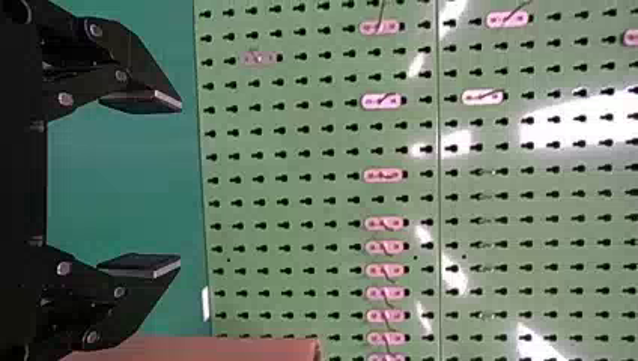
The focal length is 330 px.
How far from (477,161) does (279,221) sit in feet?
1.375

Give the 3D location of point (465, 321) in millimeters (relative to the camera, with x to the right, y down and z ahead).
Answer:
(305, 286, 667)

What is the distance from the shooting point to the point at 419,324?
2.216 feet

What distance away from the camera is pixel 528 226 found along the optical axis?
64.4cm

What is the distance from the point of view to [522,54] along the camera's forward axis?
24.64 inches

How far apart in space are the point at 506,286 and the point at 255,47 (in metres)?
0.709

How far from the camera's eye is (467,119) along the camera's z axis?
0.641 metres

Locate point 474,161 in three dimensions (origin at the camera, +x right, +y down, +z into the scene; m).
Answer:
(0.312, -0.042, 0.644)

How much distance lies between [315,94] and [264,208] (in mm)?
258

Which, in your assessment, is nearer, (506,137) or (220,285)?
(506,137)

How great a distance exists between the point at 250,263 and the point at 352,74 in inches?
17.59

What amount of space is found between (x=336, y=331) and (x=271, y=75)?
1.819ft

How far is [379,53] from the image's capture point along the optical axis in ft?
2.201

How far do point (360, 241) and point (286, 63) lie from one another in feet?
1.292

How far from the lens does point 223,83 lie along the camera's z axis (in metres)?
0.674

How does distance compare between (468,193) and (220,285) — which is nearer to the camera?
(468,193)

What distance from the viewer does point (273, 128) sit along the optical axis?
0.671m

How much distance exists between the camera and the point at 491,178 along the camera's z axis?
64.4 centimetres

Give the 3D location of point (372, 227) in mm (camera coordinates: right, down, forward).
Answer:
(111, 93, 667)

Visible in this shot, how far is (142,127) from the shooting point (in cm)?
62.2
